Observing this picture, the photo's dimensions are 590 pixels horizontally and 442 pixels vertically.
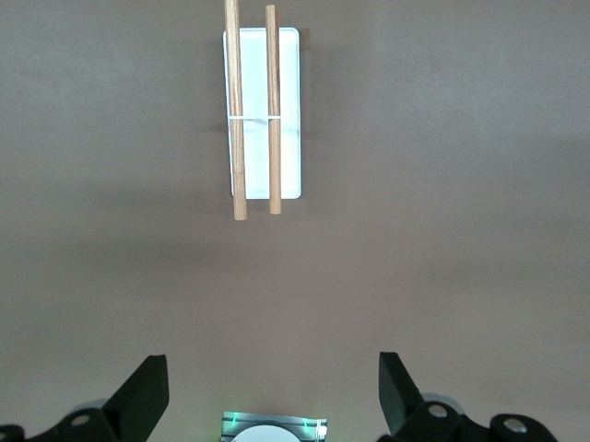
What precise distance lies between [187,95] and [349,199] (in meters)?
0.285

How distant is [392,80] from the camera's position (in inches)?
20.03

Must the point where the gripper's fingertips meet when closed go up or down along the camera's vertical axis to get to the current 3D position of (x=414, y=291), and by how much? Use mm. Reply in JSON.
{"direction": "down", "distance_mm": 48}

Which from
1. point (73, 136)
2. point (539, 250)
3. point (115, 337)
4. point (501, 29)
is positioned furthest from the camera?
point (115, 337)

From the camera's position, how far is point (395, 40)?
1.624 feet

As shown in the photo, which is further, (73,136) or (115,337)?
(115,337)

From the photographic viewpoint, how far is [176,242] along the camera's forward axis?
0.574 metres

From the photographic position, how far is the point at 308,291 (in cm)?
59.4

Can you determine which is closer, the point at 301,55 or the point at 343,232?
the point at 301,55

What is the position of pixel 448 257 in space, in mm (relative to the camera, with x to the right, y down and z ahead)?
(244, 52, 577)

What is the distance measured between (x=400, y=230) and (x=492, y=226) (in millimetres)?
146

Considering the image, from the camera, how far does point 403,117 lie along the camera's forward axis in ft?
1.712

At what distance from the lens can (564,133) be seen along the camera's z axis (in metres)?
0.525

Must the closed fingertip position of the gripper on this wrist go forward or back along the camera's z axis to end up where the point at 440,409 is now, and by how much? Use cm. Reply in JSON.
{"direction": "back", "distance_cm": 6.1}

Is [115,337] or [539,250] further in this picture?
[115,337]

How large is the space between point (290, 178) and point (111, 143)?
27.6cm

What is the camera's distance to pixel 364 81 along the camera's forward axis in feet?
1.671

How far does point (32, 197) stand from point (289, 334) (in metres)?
0.468

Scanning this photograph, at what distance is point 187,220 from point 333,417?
1.468 feet

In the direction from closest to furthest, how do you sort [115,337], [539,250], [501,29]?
[501,29], [539,250], [115,337]

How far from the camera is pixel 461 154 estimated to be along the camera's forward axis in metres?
0.534

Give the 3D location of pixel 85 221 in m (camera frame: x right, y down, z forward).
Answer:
(-0.339, -0.006, 0.566)

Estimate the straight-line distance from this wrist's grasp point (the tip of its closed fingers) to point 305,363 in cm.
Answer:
50.1

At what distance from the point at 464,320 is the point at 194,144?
0.527 m

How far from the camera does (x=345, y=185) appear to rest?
548 mm

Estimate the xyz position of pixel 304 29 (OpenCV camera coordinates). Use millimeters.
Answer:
(9, -272, 492)

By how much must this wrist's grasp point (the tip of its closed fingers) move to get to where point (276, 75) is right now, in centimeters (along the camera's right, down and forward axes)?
(-1.5, -23.9, 25.8)
